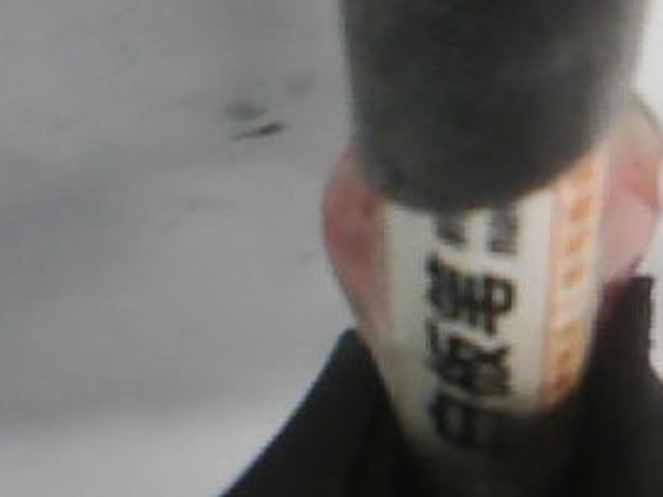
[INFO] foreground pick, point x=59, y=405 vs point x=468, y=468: point x=468, y=468
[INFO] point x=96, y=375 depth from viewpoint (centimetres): 22.8
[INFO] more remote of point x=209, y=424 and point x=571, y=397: point x=209, y=424
